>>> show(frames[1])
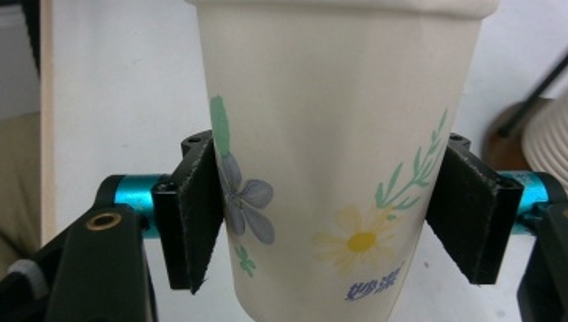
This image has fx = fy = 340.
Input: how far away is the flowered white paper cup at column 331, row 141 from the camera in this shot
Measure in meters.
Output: 0.056
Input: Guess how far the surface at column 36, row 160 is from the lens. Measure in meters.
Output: 0.323
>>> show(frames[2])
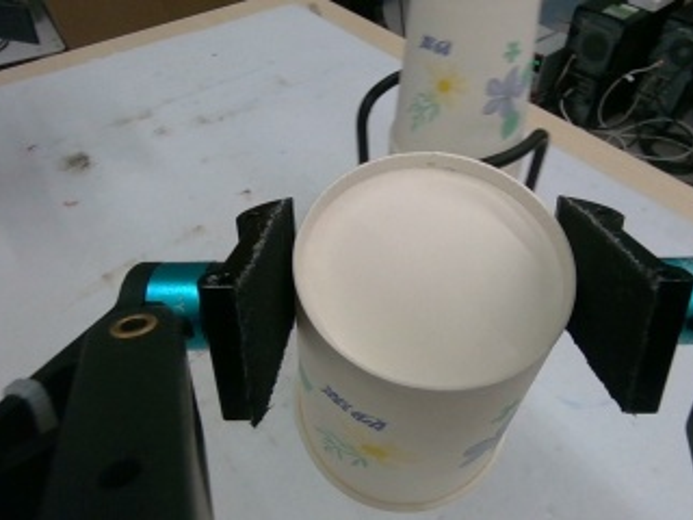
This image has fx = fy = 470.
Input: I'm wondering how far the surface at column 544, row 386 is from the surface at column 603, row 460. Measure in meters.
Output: 0.047
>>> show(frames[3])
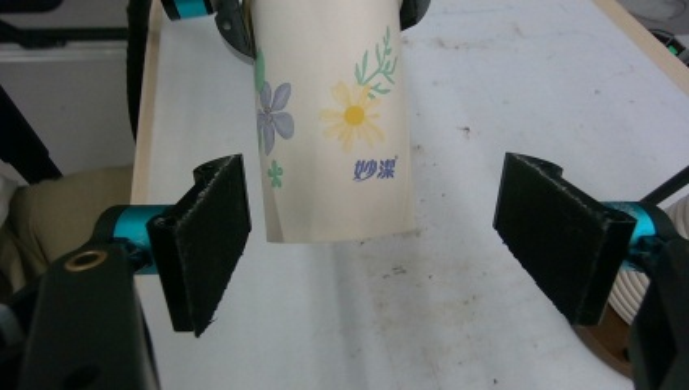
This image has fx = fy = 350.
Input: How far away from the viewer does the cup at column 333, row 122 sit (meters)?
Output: 0.094
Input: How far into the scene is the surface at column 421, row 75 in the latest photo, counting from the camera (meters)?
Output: 0.339
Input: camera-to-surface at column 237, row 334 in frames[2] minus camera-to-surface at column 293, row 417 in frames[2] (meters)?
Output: -0.184
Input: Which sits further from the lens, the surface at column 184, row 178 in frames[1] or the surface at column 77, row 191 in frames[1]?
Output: surface at column 77, row 191 in frames[1]
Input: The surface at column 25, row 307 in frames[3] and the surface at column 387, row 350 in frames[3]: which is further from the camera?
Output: surface at column 387, row 350 in frames[3]
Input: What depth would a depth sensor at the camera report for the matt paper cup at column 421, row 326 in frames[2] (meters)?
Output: 0.085
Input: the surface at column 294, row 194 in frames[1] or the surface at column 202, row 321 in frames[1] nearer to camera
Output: surface at column 294, row 194 in frames[1]
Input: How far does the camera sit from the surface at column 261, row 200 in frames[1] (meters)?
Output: 0.066
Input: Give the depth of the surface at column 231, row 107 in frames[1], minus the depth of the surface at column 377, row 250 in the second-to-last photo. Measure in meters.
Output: -0.032
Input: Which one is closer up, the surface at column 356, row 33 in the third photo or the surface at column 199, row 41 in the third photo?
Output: surface at column 356, row 33 in the third photo
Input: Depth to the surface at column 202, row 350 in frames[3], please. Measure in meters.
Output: 0.200
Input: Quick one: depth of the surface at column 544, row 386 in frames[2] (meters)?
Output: 0.264
